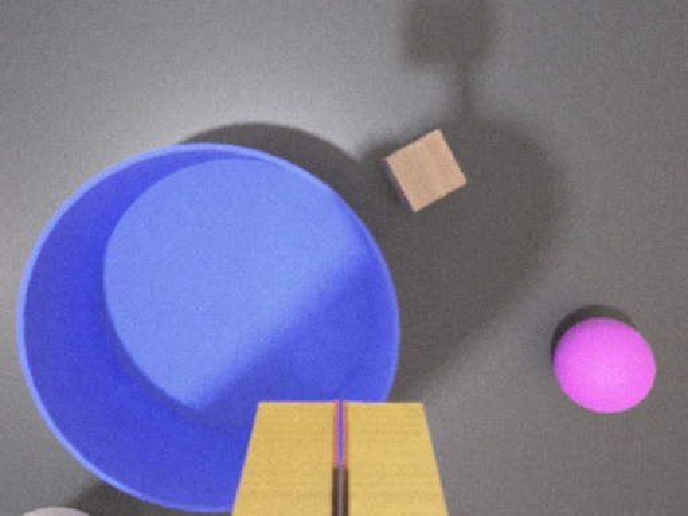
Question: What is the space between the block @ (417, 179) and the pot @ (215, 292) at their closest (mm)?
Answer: 30

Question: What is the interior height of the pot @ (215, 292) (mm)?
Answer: 87

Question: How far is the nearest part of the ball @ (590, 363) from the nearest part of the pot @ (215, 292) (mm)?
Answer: 111

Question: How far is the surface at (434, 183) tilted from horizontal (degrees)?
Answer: 0

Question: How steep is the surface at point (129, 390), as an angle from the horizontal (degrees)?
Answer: 87

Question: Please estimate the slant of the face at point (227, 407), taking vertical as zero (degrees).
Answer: 90

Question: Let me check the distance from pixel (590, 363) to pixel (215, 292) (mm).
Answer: 228

